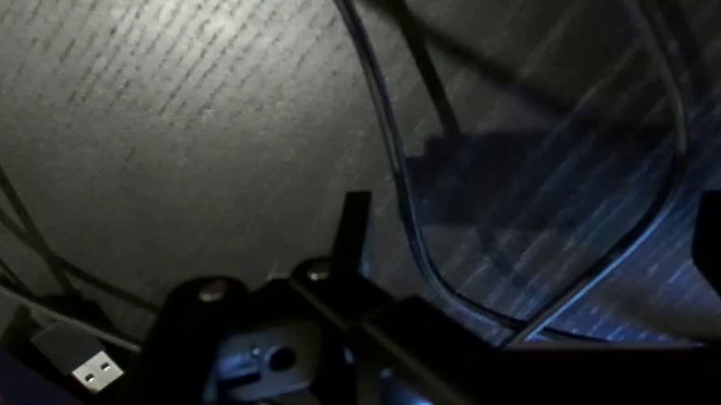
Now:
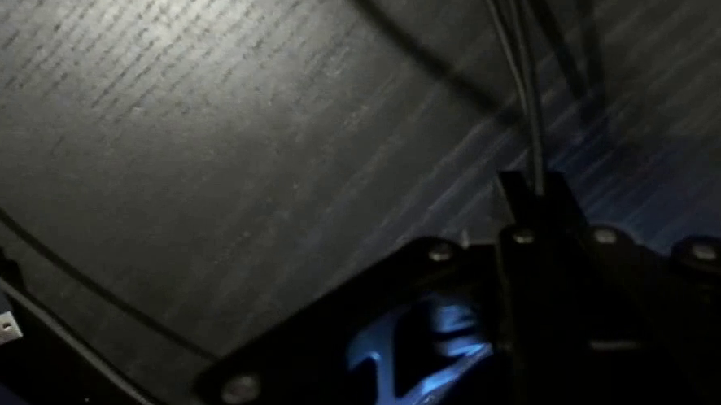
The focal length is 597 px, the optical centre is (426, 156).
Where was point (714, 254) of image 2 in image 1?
on the gripper
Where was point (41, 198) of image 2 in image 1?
[118, 218]
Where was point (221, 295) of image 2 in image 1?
hidden
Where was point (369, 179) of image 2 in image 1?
[469, 162]
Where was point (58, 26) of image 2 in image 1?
[114, 29]
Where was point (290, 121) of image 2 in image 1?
[375, 106]
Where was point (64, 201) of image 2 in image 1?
[143, 219]
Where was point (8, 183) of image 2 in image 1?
[83, 205]
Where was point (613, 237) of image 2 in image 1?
on the gripper
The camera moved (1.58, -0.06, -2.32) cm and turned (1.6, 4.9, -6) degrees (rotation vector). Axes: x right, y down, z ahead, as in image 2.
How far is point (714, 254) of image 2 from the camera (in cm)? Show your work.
In image 1: it moves with the camera, so can't triangulate
Depth ≈ 12.0 cm
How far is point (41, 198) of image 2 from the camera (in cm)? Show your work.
In image 1: (118, 218)
Lens distortion: small
With the camera's turn undone = (118, 218) rotated by (-1.6, -4.9, 6) degrees = (43, 201)
Shift in y = 201 − 198 = 3 px, too small to triangulate
Depth ≈ 20.5 cm
